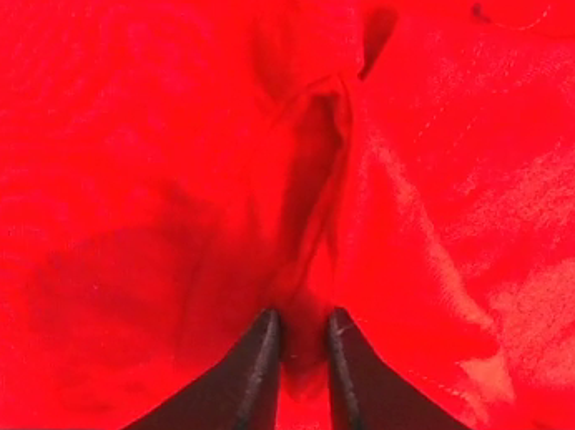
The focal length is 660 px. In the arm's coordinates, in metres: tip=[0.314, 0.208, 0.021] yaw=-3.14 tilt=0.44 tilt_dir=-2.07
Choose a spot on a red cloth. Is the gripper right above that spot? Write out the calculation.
Red cloth: at (567, 200)
Going straight down, the gripper lands at: (302, 320)
Offset right in the picture ~ 0.059 m
Offset up in the picture ~ 0.026 m
Picture right, in the arm's axes = (cos(yaw), sin(yaw)) = (cos(-3.14), sin(-3.14)) = (-1.000, -0.002)
Picture up, in the arm's axes = (-sin(yaw), cos(yaw)) = (0.002, -1.000)
Move = offset right * picture right + offset up * picture up = 0.059 * (-1.000, -0.002) + 0.026 * (0.002, -1.000) = (-0.059, -0.026) m
Target = tip + move = (0.314, 0.208) + (-0.059, -0.026) = (0.255, 0.182) m
Length of the move = sqrt((-0.059)**2 + (-0.026)**2) = 0.064 m
Lined up (within 0.02 m)? 0.064 >= 0.02, so no
